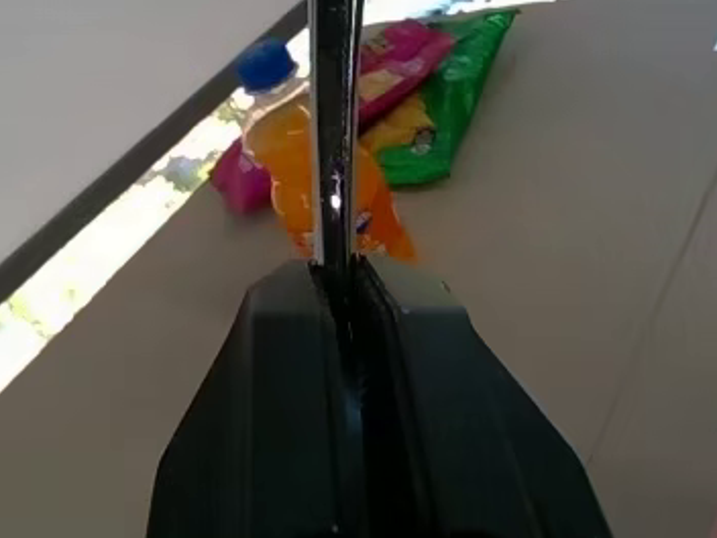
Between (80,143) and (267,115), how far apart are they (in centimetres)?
38.0

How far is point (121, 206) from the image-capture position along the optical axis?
2.563ft

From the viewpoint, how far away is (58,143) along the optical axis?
0.705m

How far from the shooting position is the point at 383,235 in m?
0.442

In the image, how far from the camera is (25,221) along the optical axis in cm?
68.9

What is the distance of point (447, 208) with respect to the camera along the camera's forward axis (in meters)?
0.510

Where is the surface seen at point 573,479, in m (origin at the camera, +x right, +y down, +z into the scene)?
(0.017, 0.017, 0.068)

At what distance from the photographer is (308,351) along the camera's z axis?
0.074m

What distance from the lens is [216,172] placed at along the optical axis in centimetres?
65.1

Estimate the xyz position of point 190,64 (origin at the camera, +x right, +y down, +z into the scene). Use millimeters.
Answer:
(-172, -210, 799)

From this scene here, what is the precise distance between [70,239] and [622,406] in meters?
0.530

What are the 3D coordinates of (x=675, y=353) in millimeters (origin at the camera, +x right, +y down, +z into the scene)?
(134, 36, 365)

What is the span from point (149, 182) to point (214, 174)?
0.605 feet

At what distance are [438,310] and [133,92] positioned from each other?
0.735m

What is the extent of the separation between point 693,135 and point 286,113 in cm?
23.0

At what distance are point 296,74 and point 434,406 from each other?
0.354 meters

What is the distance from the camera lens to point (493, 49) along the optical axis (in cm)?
60.6

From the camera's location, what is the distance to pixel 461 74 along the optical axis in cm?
57.7
